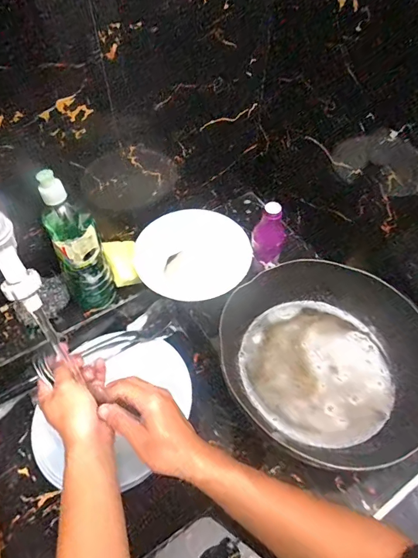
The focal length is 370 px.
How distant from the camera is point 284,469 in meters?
0.515

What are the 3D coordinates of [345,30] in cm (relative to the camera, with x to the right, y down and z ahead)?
(17.3, -31.6, 46.1)

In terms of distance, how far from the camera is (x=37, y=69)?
1.399ft

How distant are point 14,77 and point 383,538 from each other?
0.641 metres

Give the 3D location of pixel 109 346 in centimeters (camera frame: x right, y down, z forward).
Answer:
(-18.3, 12.1, 68.1)

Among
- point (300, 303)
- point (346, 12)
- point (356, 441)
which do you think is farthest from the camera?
point (300, 303)

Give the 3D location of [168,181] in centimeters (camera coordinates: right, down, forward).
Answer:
(-7.4, -18.0, 67.5)

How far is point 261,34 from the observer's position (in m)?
0.553

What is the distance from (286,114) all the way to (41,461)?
683mm

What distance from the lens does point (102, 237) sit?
26.35 inches

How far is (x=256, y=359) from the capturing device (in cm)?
58.8

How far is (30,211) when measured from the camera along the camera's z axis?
53.1cm

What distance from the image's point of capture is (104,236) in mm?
671

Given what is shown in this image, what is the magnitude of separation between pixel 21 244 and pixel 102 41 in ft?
1.072

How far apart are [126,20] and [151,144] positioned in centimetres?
18.2

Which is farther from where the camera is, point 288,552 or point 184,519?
point 184,519

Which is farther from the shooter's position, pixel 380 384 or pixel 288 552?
pixel 380 384

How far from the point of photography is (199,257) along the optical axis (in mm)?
702

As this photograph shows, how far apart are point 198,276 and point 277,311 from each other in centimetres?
16.1

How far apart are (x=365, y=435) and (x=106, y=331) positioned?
0.449 metres

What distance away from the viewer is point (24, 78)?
42.6 cm

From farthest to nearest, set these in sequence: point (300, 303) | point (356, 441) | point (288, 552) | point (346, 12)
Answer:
point (300, 303) > point (356, 441) > point (346, 12) > point (288, 552)
